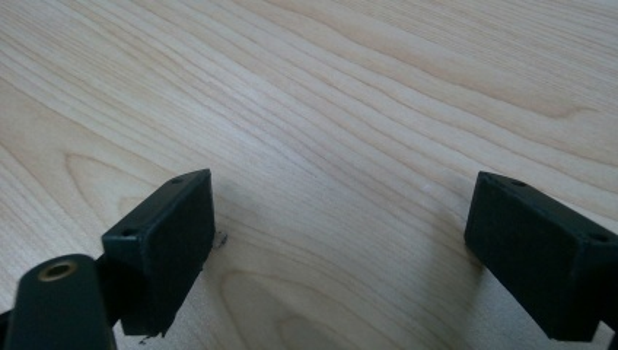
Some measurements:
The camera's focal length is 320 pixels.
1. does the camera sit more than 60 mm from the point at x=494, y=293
Yes.
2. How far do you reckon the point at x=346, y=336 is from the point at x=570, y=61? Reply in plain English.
149 mm or so.
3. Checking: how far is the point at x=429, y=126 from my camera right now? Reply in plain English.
122 mm, roughly.
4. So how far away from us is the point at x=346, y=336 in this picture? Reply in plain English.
The camera is 90 mm from the point at x=346, y=336.
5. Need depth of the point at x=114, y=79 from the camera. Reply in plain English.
It's roughly 135 mm from the lens.
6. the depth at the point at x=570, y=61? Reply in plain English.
Maybe 137 mm.
